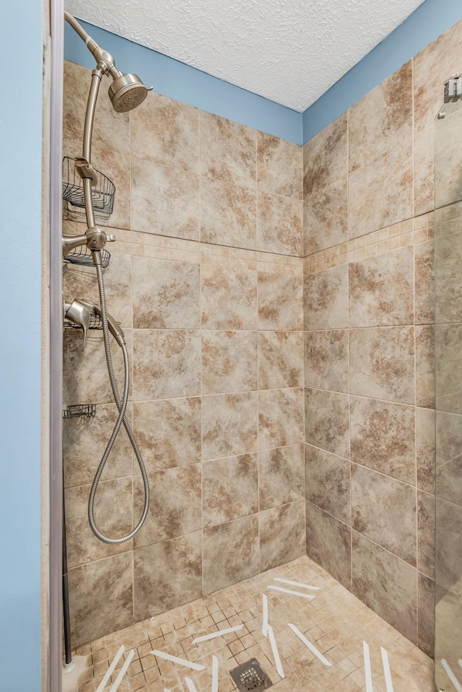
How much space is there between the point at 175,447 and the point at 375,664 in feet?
3.33

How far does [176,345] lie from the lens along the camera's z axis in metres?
1.39

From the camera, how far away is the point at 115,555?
1.27 m

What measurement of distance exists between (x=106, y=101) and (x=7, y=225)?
1162 millimetres

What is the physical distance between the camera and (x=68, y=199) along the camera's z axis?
117 cm

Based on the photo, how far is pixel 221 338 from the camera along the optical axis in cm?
150

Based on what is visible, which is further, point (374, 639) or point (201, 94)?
point (201, 94)

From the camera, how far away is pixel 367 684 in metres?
1.04

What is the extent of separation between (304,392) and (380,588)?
34.2 inches

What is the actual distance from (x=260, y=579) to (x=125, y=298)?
56.1 inches

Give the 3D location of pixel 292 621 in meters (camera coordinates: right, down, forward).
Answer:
(0.24, 1.09, 1.29)

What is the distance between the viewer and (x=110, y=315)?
116 centimetres

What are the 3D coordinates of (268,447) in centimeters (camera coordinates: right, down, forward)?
(18, 50, 162)

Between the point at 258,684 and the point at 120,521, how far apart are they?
0.69 meters

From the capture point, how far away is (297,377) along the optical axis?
172 centimetres

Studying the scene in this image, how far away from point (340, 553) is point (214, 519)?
1.97ft

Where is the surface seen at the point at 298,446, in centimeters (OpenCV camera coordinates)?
(35, 53, 171)

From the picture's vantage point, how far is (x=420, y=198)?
119 centimetres

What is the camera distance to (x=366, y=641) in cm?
120

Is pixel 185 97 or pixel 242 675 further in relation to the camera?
pixel 185 97
